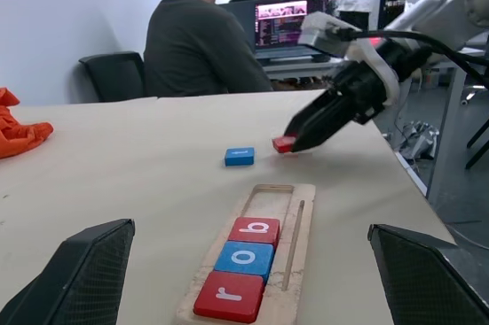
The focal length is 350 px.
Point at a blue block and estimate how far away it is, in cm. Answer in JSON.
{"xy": [240, 258], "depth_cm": 19.7}
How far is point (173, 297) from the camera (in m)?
0.189
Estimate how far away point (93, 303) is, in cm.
7.2
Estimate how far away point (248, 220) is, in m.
0.234
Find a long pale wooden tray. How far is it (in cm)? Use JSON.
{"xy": [287, 203], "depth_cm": 26.5}
